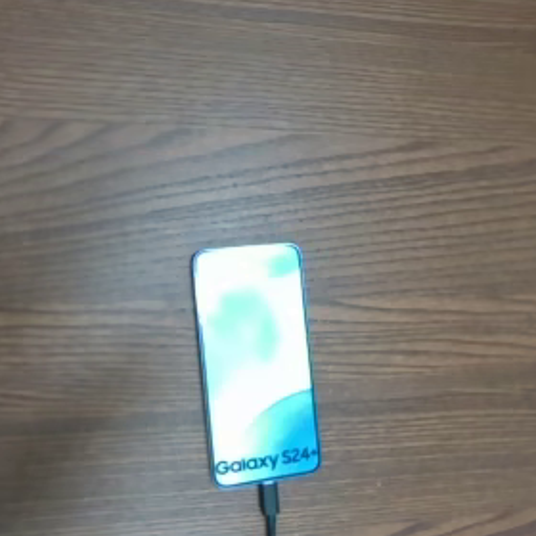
Query: Is the phone more than 2 in in width? Return a boolean.
Result: True
Query: If you measured the phone with a tape, what would you get along its longest side?
Result: ~6.2 in
Query: How far does the camera sit from the phone?
Result: ~16.5 in
